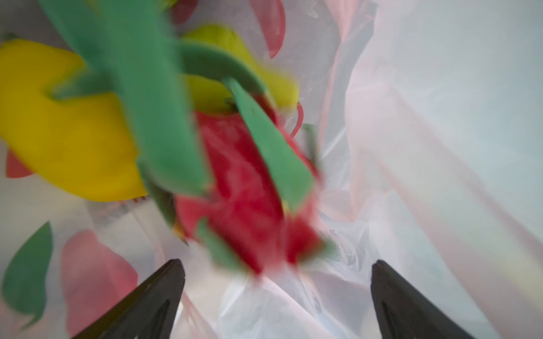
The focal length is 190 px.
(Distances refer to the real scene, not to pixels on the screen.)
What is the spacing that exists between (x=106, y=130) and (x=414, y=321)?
0.489 ft

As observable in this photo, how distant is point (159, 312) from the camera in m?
0.081

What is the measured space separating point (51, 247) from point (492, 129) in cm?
56.1

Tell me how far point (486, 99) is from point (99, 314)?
564 mm

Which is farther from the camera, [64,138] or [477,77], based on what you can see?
[477,77]

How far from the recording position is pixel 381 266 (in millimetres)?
86

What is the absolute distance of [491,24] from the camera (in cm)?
28.9

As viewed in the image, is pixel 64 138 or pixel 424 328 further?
pixel 64 138

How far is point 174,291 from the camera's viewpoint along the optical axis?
9.0cm

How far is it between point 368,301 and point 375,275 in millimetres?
245

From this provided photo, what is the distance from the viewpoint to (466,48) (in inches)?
12.35

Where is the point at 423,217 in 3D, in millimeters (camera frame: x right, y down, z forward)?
(256, 86, 326)

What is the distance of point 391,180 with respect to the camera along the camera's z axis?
1.055ft

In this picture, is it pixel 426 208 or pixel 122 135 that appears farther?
pixel 426 208

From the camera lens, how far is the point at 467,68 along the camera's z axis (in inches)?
12.58

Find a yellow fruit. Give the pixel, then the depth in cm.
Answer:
[58, 140], 8.2 cm

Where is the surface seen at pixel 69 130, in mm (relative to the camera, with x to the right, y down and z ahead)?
(-91, -14, 84)

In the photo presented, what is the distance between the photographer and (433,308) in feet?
0.209
